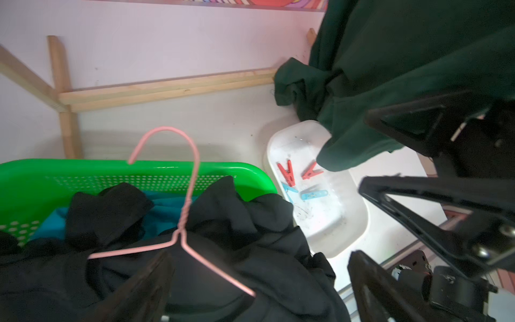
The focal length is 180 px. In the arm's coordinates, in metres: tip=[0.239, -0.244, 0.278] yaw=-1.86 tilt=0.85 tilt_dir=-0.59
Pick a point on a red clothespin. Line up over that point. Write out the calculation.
Red clothespin: at (287, 173)
Where the gripper would land: (220, 238)
Offset right in the image ≈ 0.151 m
Offset up in the image ≈ 0.117 m
Image right, in the arm's axes = (cos(yaw), sin(yaw)) = (cos(-1.86), sin(-1.86)) = (-0.285, -0.958)
Image up, in the arm's axes = (-sin(yaw), cos(yaw)) = (0.958, -0.285)
Move = offset right · image right + offset up · image up = 0.151 · (-0.285, -0.958) + 0.117 · (0.958, -0.285) = (0.069, -0.178) m
New position = tip + move = (0.239, -0.244) + (0.069, -0.178) = (0.308, -0.422) m
Length of the move = √(0.069² + (-0.178)²) = 0.191 m
Lined up to begin with (within 0.02 m)? 0.191 ≥ 0.02, so no
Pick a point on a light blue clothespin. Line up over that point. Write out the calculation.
Light blue clothespin: at (319, 193)
Where the gripper would land: (220, 238)
Offset right in the image ≈ 0.220 m
Offset up in the image ≈ 0.076 m
Image right, in the arm's axes = (cos(yaw), sin(yaw)) = (cos(-1.86), sin(-1.86)) = (-0.285, -0.958)
Image up, in the arm's axes = (-sin(yaw), cos(yaw)) = (0.958, -0.285)
Move = offset right · image right + offset up · image up = 0.220 · (-0.285, -0.958) + 0.076 · (0.958, -0.285) = (0.010, -0.232) m
New position = tip + move = (0.239, -0.244) + (0.010, -0.232) = (0.249, -0.476) m
Length of the move = √(0.010² + (-0.232)²) = 0.232 m
Lined up to begin with (within 0.02 m)? 0.232 ≥ 0.02, so no
